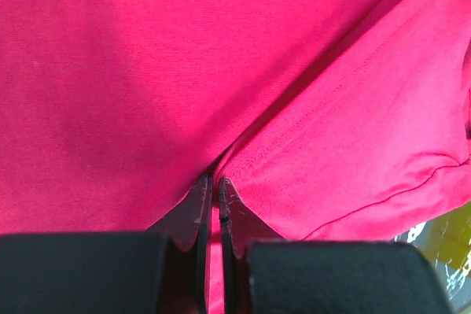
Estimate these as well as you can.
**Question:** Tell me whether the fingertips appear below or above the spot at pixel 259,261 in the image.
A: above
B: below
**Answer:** A

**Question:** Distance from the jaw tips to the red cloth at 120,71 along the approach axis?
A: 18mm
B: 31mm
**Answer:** A

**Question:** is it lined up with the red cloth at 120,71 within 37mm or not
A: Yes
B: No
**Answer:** B

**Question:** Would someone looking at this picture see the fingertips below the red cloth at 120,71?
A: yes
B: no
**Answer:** A

